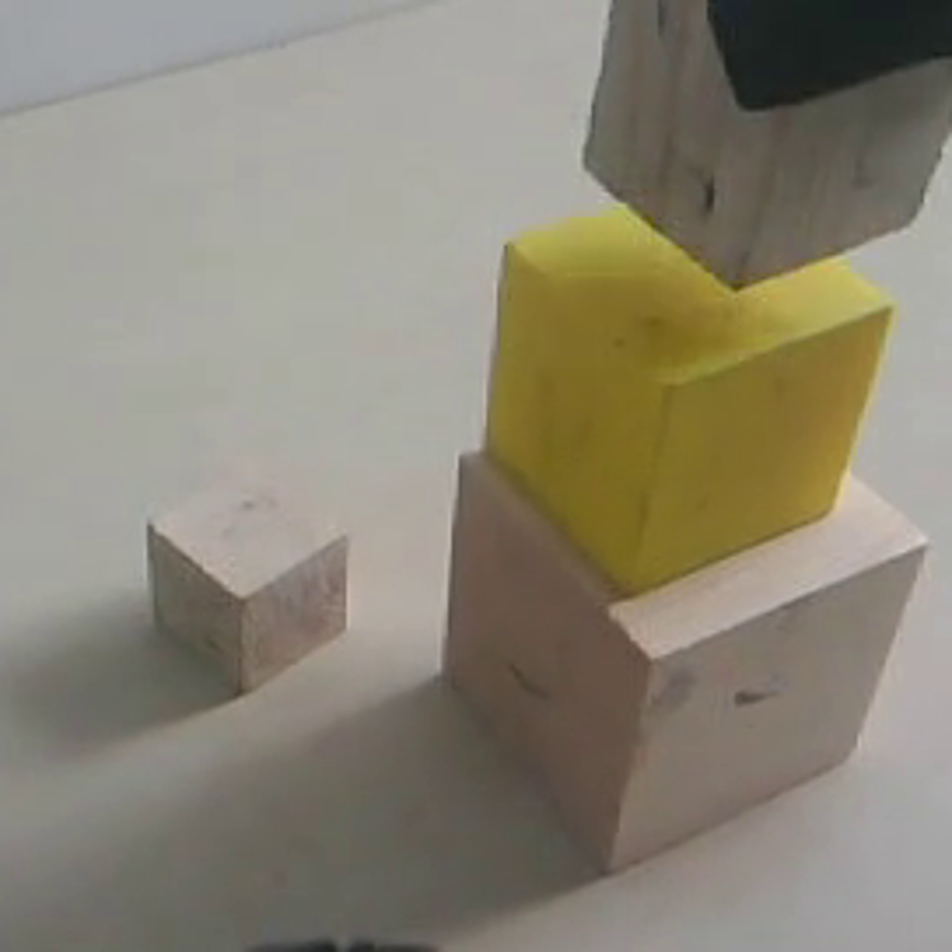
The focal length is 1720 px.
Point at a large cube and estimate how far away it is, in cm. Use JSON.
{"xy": [680, 663], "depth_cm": 38.0}
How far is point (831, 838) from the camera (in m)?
0.441
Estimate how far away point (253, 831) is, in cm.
44.0
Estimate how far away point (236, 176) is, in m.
0.657
